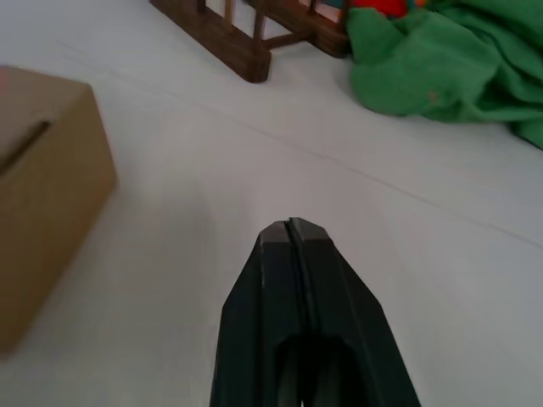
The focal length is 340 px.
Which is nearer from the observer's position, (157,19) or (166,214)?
(166,214)

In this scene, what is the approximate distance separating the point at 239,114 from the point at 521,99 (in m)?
0.23

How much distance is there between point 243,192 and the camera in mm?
185

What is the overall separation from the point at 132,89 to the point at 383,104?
186 mm

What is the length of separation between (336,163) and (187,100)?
0.369ft

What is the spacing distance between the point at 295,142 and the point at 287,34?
0.497 ft

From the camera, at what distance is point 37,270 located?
122mm

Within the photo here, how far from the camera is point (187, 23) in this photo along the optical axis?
290 mm

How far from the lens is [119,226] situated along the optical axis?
0.518ft

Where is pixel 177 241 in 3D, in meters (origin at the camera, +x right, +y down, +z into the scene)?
(-0.042, 0.019, 0.158)

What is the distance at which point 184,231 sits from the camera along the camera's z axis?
0.16 m

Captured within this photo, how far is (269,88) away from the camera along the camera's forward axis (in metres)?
0.26

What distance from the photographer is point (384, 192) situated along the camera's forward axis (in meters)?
0.21

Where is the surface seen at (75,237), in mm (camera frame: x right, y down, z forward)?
(-83, 16, 142)

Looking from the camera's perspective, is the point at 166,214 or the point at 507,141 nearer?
the point at 166,214

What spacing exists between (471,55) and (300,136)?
14.0cm

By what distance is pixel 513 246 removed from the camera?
19.5 centimetres

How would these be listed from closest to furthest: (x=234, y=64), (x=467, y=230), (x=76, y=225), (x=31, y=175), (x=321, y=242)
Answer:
(x=321, y=242), (x=31, y=175), (x=76, y=225), (x=467, y=230), (x=234, y=64)

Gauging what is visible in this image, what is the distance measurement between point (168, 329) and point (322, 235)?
85 mm

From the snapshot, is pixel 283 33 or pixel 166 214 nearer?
pixel 166 214

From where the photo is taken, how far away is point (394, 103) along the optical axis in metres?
0.25

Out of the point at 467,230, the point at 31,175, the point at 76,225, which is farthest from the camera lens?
the point at 467,230

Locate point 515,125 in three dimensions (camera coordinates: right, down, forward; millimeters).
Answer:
(211, -65, 278)
